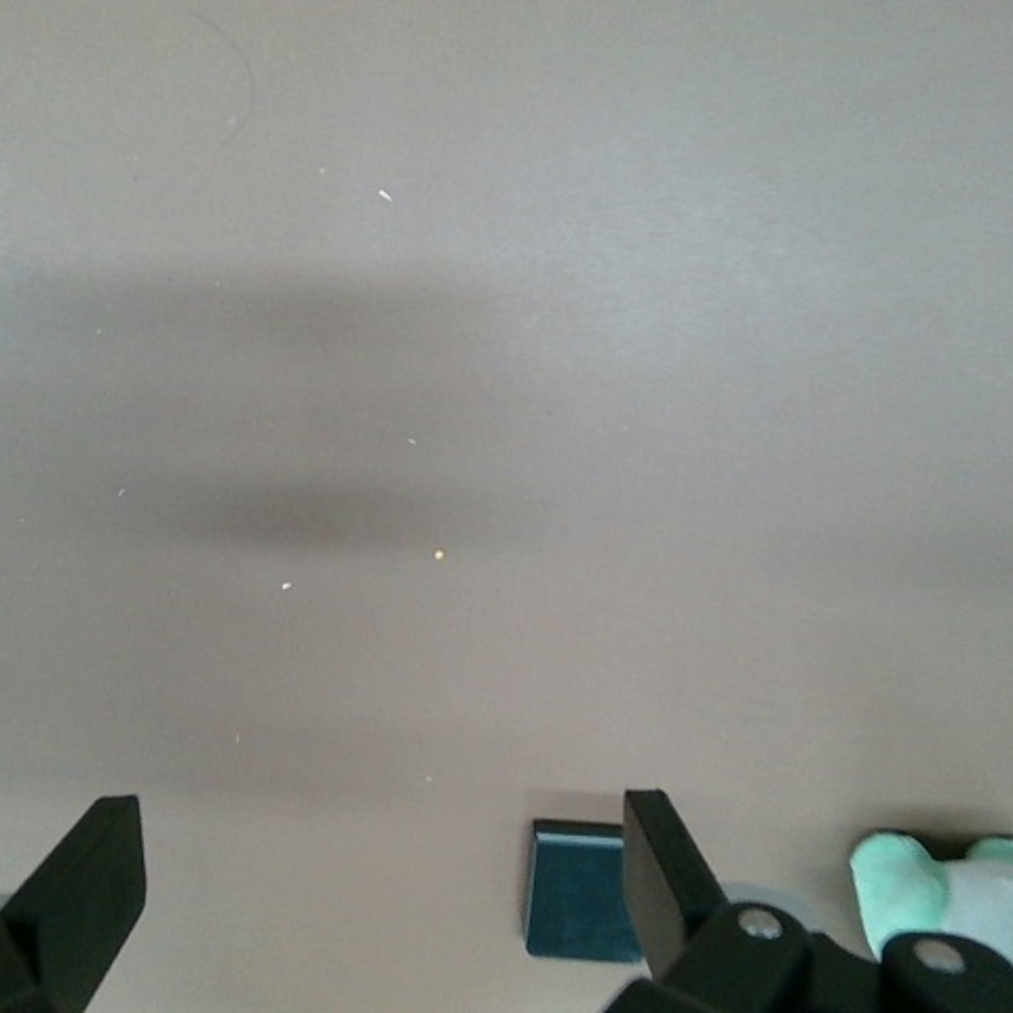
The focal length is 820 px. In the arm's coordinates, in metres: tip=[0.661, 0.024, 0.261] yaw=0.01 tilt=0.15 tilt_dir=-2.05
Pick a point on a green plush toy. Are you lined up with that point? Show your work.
Green plush toy: at (1007, 897)
Going straight down, the gripper lands at: (446, 500)
Gap right in the image ≈ 0.272 m
Gap up in the image ≈ -0.183 m
Image right, in the arm's axes = (cos(yaw), sin(yaw)) = (cos(0.01), sin(0.01)) = (1.000, 0.010)
Image up, in the arm's axes = (-sin(yaw), cos(yaw)) = (-0.010, 1.000)
Move = gap right * image right + gap up * image up = 0.272 * (1.000, 0.010) + (-0.183) * (-0.010, 1.000) = (0.274, -0.180) m
New position = tip + move = (0.661, 0.024) + (0.274, -0.180) = (0.935, -0.156) m
Distance to move = sqrt(0.274^2 + (-0.180)^2) = 0.328 m
Lined up (within 0.02 m)? 0.328 >= 0.02, so no
